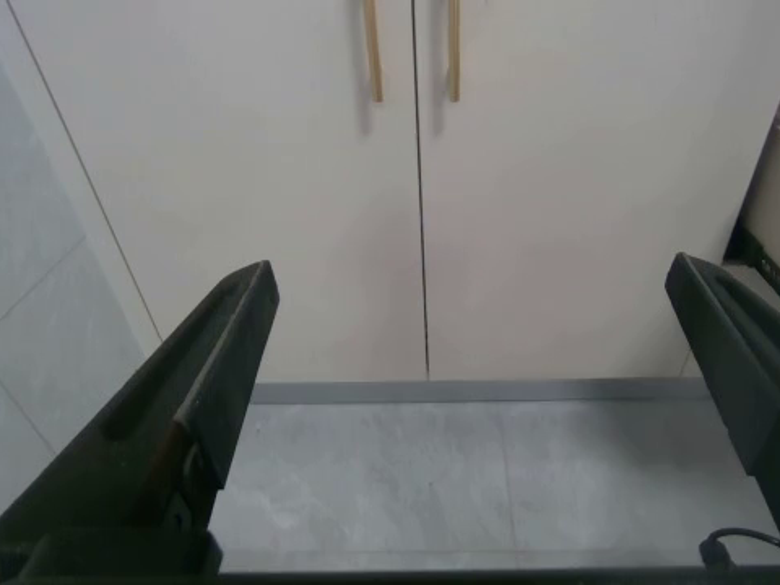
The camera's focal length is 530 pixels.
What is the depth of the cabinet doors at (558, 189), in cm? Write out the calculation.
Real size ≈ 40.7 cm
Endpoints: (423, 189), (745, 189)
Size in the image = 745 − 423 = 322 px
Distance = focal length × real size / size in the image = 530 × 40.7 / 322 = 67.0 cm
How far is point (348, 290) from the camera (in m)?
0.762
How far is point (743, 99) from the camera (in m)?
0.599
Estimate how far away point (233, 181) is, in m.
0.649
